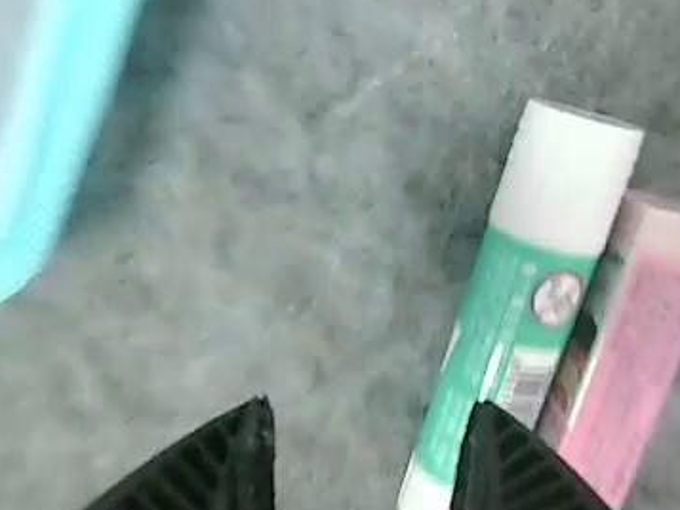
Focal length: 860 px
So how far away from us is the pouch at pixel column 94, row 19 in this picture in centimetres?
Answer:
Approximately 14.9 cm.
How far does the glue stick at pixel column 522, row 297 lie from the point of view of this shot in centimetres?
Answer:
Approximately 14.4 cm.
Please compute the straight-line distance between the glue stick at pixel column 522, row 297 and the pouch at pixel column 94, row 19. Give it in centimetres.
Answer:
Approximately 8.6 cm.
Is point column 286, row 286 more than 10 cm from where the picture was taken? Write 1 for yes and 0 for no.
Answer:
1
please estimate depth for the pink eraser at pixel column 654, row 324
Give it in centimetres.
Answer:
Approximately 15.1 cm.
